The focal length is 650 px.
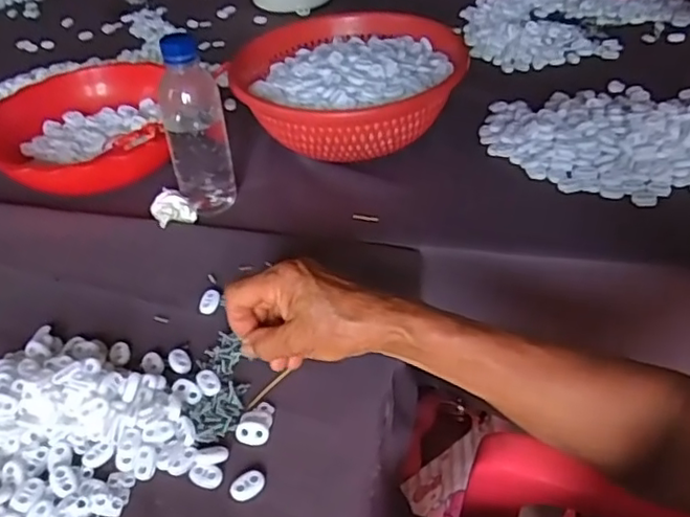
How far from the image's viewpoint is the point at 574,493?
1.388 feet

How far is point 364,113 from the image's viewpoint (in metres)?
0.63

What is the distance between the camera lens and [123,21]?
1151 millimetres

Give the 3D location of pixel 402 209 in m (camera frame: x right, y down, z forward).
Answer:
(0.057, -0.048, 0.643)

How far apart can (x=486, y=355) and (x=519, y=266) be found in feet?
0.68

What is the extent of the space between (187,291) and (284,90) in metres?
0.26

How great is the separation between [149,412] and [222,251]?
192mm

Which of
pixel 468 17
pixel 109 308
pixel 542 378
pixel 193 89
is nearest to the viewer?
pixel 542 378

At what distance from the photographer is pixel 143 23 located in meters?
1.14

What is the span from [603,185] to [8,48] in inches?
38.96

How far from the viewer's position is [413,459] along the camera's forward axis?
79.1cm

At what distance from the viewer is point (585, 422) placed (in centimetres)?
39.5

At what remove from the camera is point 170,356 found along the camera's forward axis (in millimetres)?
496

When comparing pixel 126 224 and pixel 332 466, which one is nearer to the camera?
pixel 332 466

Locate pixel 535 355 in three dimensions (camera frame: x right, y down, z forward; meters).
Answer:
(0.120, 0.061, 0.406)

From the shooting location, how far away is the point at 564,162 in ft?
2.21

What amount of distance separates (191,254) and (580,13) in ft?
2.46

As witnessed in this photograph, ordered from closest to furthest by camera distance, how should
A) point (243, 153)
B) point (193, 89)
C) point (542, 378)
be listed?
point (542, 378), point (193, 89), point (243, 153)

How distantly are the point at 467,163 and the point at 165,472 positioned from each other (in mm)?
456

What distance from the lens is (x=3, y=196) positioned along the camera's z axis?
72.8 centimetres

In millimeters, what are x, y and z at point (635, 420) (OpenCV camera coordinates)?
(173, 96, 382)

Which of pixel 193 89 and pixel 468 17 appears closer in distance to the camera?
pixel 193 89

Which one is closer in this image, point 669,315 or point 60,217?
point 669,315
